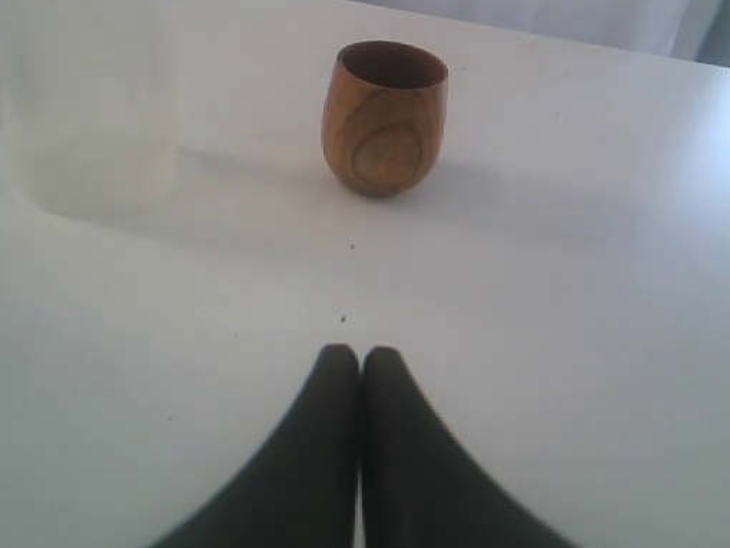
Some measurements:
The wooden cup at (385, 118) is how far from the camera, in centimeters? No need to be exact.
38 cm, roughly.

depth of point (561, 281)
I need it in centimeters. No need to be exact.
It's roughly 40 cm from the lens.

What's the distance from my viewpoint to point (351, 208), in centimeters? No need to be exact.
Close to 43 cm.

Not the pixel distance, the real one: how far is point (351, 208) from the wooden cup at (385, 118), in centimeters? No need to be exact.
It's about 7 cm.

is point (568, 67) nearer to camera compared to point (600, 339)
no

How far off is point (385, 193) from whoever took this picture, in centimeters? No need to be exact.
The depth is 43 cm.

